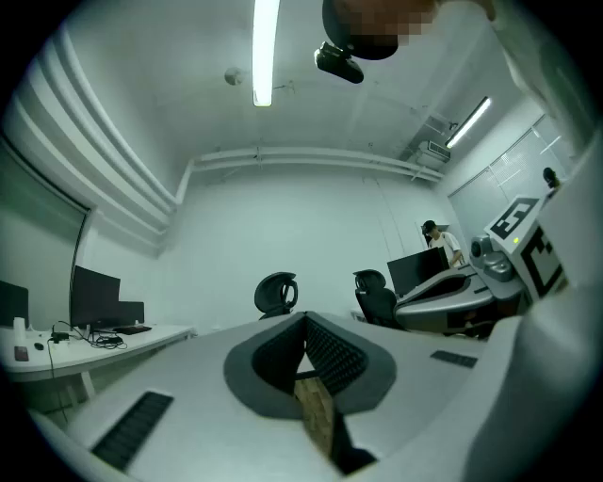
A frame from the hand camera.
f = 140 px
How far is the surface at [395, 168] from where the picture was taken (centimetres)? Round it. 186 centimetres.
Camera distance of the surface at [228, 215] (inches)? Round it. 66 inches.
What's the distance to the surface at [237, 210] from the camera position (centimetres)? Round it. 170 centimetres.
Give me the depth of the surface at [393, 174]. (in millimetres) 2106 millimetres.
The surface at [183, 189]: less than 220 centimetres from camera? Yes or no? Yes.
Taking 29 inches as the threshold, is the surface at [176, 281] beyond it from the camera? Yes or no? Yes.
